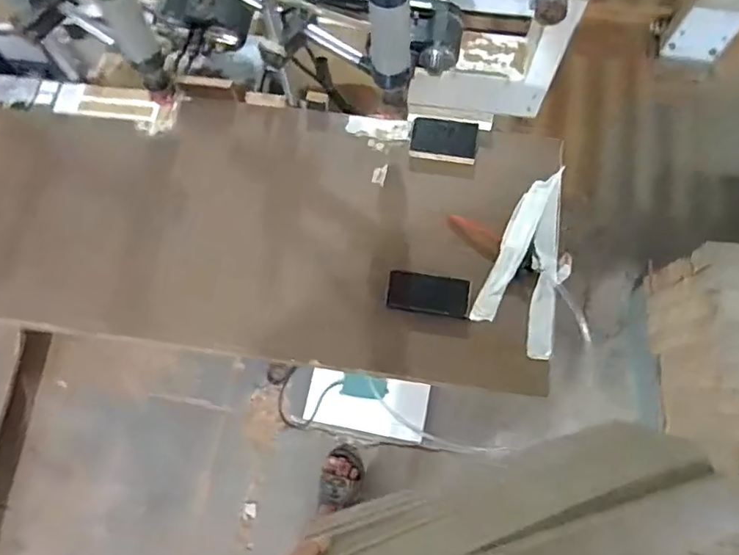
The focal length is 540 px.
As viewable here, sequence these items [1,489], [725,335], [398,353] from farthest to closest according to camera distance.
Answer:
[1,489] > [725,335] > [398,353]

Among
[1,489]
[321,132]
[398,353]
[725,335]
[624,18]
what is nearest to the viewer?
[398,353]

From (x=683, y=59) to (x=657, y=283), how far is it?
2.488 ft

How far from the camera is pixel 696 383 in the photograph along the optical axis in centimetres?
123.9

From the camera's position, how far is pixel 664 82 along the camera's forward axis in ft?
5.449

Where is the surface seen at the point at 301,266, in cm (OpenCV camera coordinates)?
(-9.6, -1.6, 77.5)

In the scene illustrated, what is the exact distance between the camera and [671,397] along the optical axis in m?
1.342

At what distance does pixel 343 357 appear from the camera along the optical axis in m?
0.721

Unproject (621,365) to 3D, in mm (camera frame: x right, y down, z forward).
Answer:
(704, 245, 1505)

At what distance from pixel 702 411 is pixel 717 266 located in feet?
1.128

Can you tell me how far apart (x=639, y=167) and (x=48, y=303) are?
168.9 centimetres

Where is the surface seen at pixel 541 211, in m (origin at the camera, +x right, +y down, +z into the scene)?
(0.237, -0.090, 0.739)

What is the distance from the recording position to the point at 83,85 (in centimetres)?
84.8

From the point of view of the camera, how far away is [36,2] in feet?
2.430

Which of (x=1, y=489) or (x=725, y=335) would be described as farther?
(x=1, y=489)

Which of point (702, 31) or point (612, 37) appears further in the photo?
point (612, 37)

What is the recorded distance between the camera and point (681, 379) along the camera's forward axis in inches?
51.01

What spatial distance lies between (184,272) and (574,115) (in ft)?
5.124

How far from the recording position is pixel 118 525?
1521 millimetres

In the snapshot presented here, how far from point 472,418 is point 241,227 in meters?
1.130

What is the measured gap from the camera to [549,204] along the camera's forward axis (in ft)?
2.442

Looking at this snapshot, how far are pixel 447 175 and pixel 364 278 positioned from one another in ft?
0.626

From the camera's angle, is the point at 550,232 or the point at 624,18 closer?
the point at 550,232
